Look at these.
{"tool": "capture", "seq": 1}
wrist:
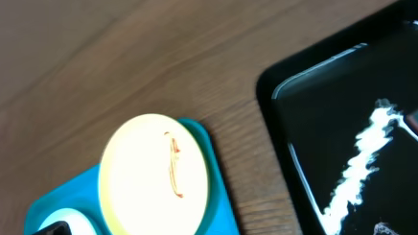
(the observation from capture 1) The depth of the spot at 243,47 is 16.0 inches.
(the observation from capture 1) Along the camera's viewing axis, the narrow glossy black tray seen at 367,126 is 12.0 inches out.
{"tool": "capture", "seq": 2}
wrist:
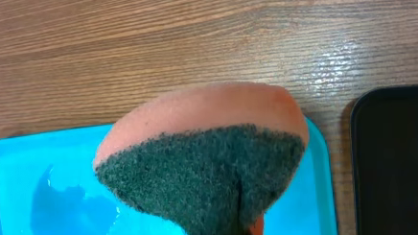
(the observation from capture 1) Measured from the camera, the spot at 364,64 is 12.5 inches away.
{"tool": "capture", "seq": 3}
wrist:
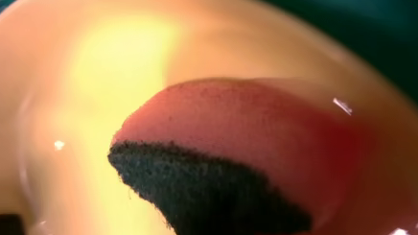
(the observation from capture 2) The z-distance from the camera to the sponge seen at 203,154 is 2.6 inches.
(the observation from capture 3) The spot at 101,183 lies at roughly 5.1 inches from the camera.
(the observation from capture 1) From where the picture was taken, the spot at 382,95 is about 11.9 inches away.
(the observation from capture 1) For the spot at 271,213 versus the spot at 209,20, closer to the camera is the spot at 271,213.
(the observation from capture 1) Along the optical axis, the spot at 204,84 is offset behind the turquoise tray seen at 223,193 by 2.6 inches.
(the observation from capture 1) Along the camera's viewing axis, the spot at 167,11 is 19.7 inches out.
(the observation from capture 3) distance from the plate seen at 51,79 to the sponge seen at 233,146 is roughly 3.4 inches
